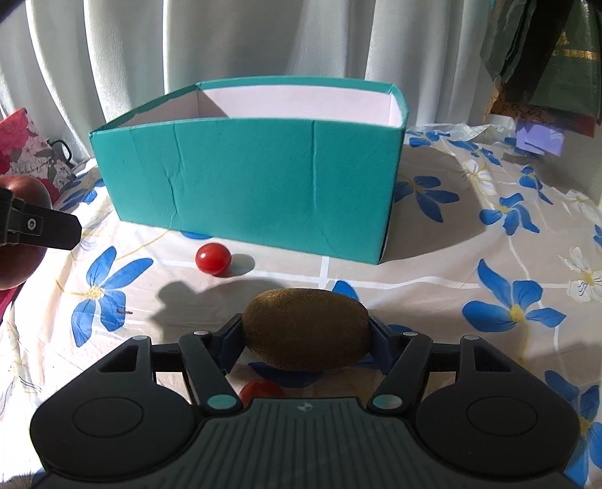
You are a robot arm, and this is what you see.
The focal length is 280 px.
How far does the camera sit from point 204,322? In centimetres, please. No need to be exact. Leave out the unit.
18

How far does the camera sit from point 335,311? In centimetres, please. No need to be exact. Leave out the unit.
12

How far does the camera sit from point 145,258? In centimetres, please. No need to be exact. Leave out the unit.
23

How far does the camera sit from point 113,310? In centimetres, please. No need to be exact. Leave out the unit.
18

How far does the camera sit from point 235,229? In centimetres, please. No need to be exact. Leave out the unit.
23

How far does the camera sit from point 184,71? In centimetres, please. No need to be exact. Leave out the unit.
35

